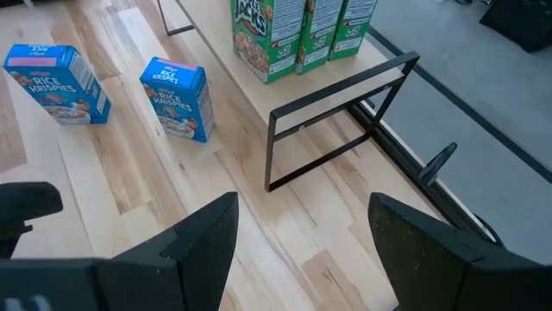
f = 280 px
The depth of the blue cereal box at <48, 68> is 35.1 cm.
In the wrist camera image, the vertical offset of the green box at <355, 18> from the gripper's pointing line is 9.1 cm up.
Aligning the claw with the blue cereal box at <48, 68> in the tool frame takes 30.4 cm to the left and 3.7 cm up.
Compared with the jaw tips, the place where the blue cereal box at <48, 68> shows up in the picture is higher.
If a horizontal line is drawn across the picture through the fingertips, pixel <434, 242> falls below it.
